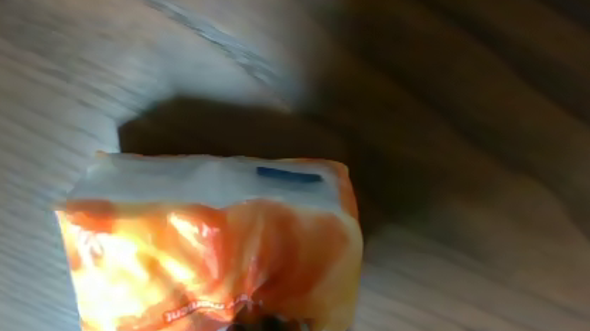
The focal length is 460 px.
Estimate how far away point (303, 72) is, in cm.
8.3
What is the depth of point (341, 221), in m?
0.082
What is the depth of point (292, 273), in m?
0.085
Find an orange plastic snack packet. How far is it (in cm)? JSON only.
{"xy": [205, 235], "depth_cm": 8.2}
